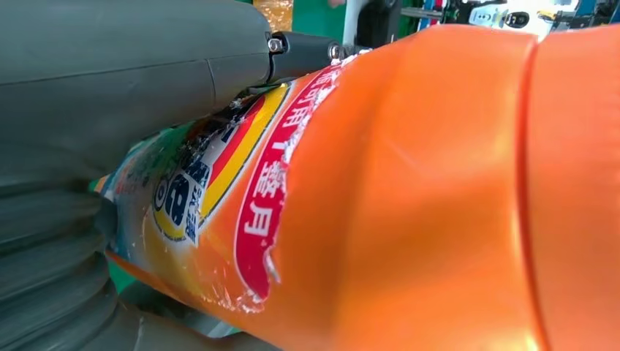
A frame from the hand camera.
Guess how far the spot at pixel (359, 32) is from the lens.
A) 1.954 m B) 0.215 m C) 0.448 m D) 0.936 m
D
